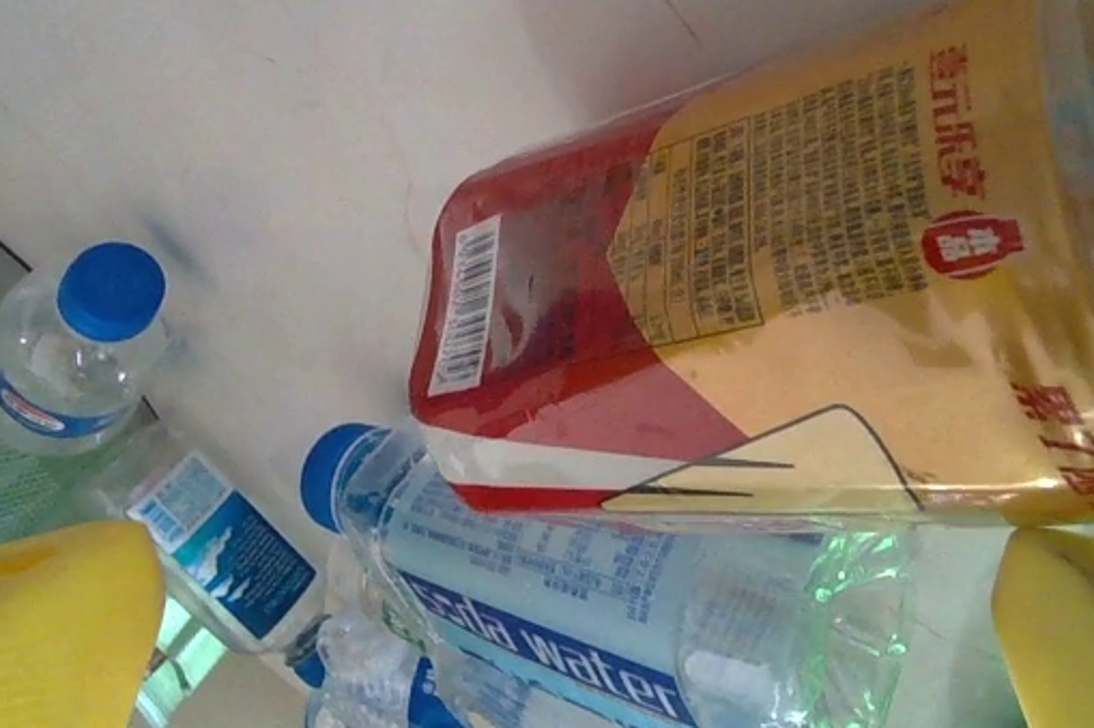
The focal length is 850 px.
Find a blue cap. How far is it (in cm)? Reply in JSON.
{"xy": [110, 295], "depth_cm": 27.1}
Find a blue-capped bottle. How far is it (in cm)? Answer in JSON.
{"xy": [82, 340], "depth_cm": 27.9}
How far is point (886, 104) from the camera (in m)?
0.075
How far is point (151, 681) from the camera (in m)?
0.589
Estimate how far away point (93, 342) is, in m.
0.281
